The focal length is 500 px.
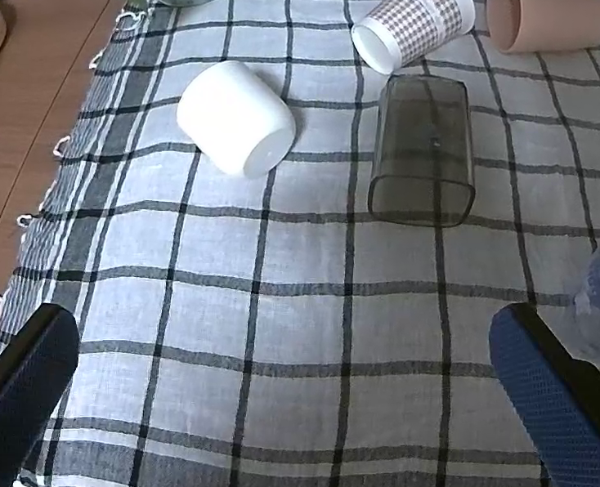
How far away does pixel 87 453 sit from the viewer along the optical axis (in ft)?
0.911

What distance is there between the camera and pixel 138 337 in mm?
314

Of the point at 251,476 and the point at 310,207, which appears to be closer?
the point at 251,476

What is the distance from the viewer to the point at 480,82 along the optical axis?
39.1 centimetres

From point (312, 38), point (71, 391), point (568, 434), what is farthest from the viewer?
point (312, 38)

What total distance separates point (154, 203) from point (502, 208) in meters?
0.253

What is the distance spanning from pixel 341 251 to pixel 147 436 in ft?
0.566

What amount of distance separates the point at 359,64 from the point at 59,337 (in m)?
0.378

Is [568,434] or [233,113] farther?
[233,113]

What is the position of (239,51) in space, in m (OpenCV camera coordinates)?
(-0.056, -0.174, 0.434)

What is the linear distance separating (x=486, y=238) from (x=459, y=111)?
10.8cm

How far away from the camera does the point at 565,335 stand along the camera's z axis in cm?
28.6

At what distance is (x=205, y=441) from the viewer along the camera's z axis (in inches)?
11.00

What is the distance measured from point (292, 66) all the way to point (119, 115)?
158mm

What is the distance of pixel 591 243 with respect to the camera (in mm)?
313

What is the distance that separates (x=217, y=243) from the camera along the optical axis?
0.342m

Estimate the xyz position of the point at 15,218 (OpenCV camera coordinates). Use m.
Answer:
(-0.239, -0.014, 0.375)

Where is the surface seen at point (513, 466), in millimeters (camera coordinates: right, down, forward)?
(123, 134, 254)

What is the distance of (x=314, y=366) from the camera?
29.7cm

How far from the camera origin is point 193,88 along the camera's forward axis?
0.325 m

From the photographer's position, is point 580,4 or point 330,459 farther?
point 580,4

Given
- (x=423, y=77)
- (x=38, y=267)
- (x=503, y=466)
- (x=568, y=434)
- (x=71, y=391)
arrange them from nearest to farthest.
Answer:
(x=568, y=434) < (x=503, y=466) < (x=71, y=391) < (x=38, y=267) < (x=423, y=77)

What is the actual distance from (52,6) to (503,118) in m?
0.539
